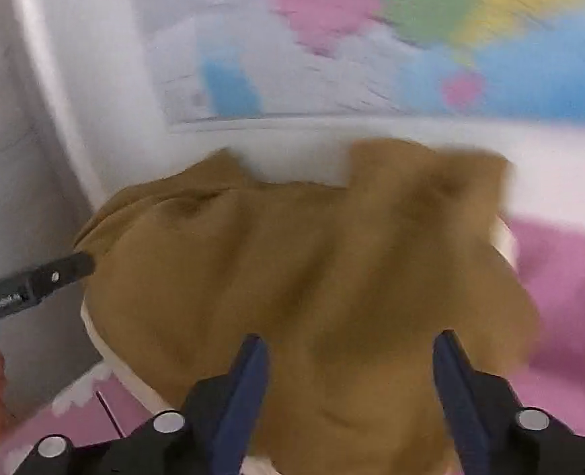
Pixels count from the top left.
The 3D distance between the spot at (349,312) and the spot at (511,170) comes to 171 millimetres.
The distance separating the spot at (559,42) and the spot at (167,338) is roughly 323 millimetres.
The real-world distance between the spot at (5,107) and the spot at (456,381) is approximately 1442 millimetres.
Looking through the camera, the spot at (349,312) is about 210 millimetres away.
The image puts the spot at (559,42) at a depth of 195 millimetres.
The spot at (360,176) sits 277 millimetres from the camera.
The distance between the lens and the spot at (456,381) is 89 millimetres.
In this image, the depth of the spot at (167,338) is roughly 266 millimetres.
